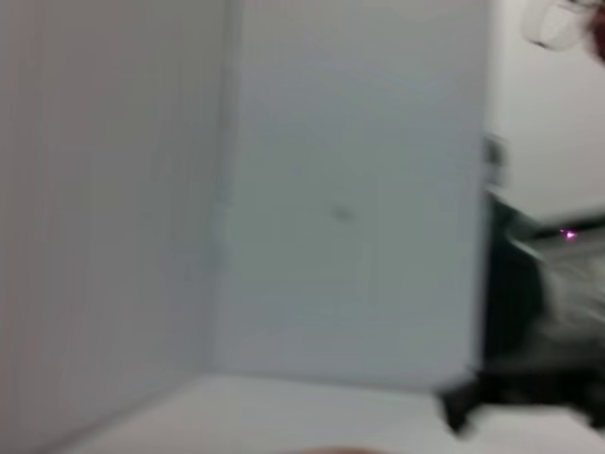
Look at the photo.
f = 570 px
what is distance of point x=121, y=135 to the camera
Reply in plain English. From where the picture was taken, point x=121, y=135 is about 70 centimetres away.
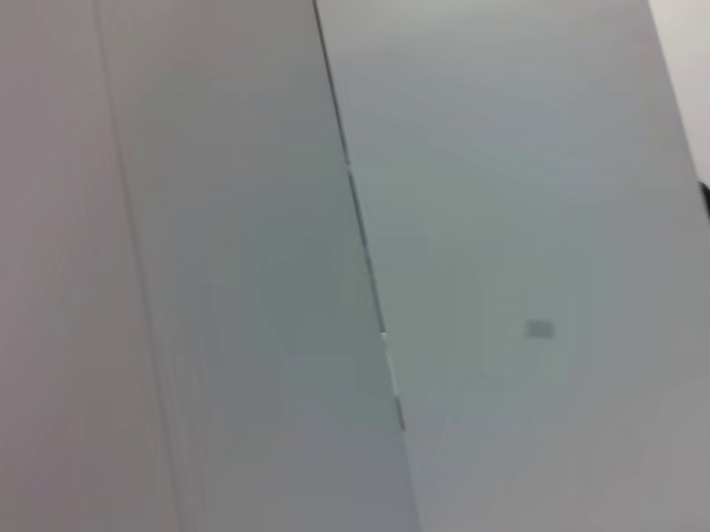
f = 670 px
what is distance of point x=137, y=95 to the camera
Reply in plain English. From where the picture was taken, point x=137, y=95 is about 62 centimetres away.
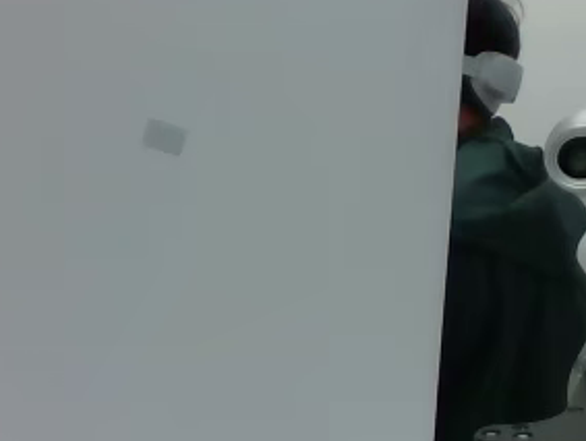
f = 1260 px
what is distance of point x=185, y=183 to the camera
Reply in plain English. From where the picture was taken, point x=185, y=183 is about 91 centimetres away.
